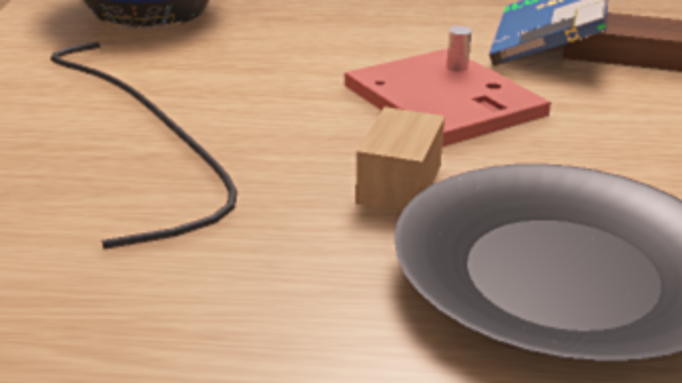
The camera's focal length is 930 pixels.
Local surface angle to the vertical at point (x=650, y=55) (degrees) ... 0
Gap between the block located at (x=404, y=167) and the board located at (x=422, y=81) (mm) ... 19
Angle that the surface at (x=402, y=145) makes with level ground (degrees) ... 0
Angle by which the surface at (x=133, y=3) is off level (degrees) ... 62
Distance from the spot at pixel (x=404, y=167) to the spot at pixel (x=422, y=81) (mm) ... 134
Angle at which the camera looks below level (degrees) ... 30
